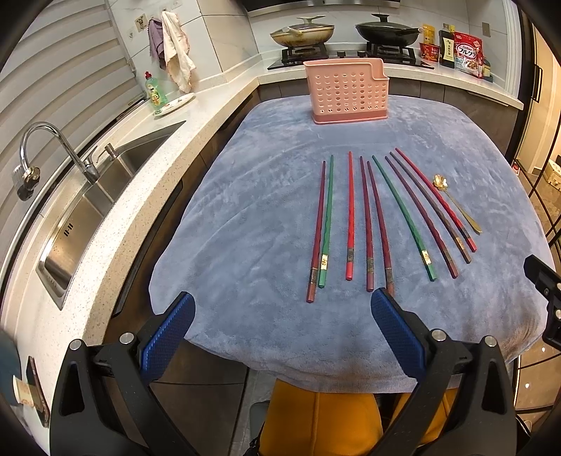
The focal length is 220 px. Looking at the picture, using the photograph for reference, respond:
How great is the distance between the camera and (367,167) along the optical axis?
0.337m

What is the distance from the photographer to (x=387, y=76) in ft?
2.011

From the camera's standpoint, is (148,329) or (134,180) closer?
(148,329)

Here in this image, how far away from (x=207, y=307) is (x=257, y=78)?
863mm

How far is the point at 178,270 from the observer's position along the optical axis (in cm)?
28.1

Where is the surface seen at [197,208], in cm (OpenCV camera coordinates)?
(-14.6, -3.3, 35.5)

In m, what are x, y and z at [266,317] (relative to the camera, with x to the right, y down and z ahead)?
(-0.017, 0.100, 0.226)

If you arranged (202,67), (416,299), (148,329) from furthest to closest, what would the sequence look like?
(202,67) → (416,299) → (148,329)

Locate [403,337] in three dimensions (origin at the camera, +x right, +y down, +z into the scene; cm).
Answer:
(5.2, 4.7, 7.2)

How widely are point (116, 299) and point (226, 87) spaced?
31.58 inches

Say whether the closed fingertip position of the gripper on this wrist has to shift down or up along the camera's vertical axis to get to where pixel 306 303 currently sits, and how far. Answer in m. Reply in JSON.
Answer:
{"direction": "down", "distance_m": 0.049}

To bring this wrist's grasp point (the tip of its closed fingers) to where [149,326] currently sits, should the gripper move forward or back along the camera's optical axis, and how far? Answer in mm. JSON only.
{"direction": "back", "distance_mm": 56}

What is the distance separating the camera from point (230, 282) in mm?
262

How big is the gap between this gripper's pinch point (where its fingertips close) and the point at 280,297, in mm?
116

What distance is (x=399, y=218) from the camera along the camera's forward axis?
26.6cm

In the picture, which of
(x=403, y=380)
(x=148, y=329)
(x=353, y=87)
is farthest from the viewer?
(x=353, y=87)

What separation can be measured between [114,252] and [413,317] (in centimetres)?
36.0

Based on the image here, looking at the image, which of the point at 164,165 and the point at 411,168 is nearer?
the point at 411,168

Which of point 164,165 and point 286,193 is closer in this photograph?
point 286,193

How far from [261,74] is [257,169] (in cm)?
64.8

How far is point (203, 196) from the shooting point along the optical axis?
0.373 metres

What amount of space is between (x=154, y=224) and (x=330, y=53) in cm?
119.3

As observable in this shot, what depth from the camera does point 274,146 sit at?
42.8 centimetres

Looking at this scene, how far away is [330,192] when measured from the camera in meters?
0.316

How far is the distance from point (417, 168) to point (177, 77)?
987 millimetres

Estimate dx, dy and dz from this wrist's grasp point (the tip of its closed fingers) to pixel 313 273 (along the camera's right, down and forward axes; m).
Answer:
(0.038, 0.018, 0.114)

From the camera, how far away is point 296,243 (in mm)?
276
